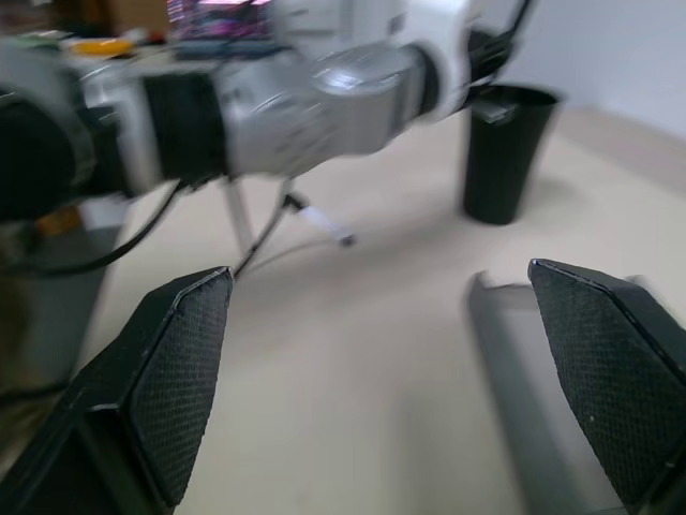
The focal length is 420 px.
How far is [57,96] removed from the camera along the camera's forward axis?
0.180m

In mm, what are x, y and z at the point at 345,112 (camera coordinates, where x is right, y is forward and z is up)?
(4, 245, 83)

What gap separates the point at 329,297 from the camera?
0.314 m

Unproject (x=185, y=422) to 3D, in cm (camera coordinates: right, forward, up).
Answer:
(-2.6, 7.1, -2.8)

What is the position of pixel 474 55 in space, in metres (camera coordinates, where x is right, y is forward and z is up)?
(0.094, 0.296, 0.141)

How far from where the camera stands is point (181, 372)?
7.1 centimetres

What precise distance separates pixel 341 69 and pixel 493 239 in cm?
21.9

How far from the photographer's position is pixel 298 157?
0.817 ft

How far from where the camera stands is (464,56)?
285 millimetres

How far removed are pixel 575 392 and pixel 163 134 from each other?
20.3cm

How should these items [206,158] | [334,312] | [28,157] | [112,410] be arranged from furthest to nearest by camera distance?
[334,312] → [206,158] → [28,157] → [112,410]

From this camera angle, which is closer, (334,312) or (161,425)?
(161,425)

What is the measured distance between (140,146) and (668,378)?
0.706 feet

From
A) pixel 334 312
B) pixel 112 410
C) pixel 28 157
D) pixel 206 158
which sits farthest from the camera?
pixel 334 312

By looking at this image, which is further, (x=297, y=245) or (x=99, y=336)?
(x=297, y=245)

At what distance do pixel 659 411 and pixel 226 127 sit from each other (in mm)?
211

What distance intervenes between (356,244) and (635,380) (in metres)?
0.312

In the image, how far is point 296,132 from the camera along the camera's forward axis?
237 millimetres

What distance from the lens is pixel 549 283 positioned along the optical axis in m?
0.092

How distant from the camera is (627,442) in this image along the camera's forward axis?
0.067 metres

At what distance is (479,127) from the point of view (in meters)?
0.349

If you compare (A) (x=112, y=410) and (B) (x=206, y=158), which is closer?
(A) (x=112, y=410)
